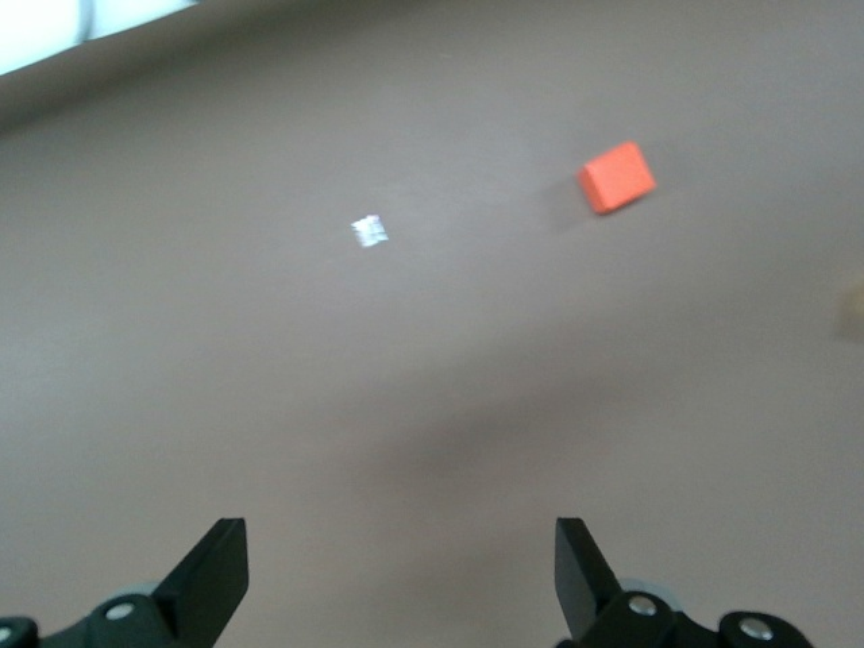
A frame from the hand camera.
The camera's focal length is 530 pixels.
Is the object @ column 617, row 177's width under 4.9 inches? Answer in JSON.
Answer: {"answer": true}
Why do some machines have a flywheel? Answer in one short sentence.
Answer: A flywheel stores rotational energy and helps keep the machine's speed steady.
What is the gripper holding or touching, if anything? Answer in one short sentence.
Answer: The gripper isn't holding anything.
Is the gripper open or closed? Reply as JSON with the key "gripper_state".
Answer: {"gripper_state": "open"}
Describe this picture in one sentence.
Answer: A robot gripper's two black fingers are above a plain grey surface with a bright orange-red block, a small shiny silvery square and a blurry tan object at the right edge.
